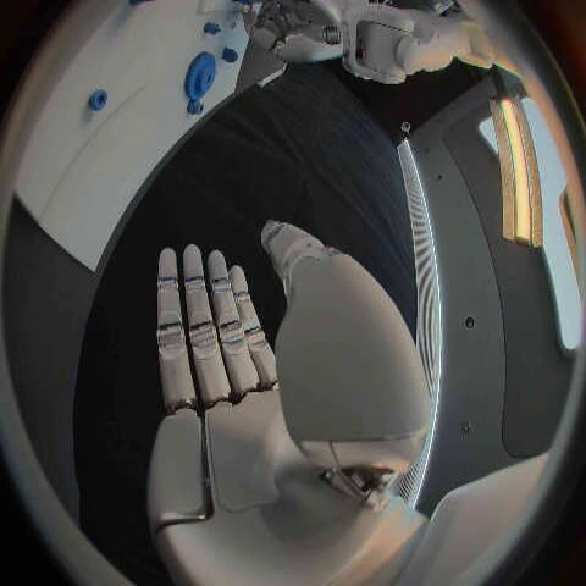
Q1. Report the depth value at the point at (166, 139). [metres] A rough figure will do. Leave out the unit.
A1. 0.16

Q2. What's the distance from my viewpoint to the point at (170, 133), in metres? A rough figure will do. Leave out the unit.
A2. 0.16

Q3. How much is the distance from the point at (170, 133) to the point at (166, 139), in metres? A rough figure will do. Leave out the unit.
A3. 0.01

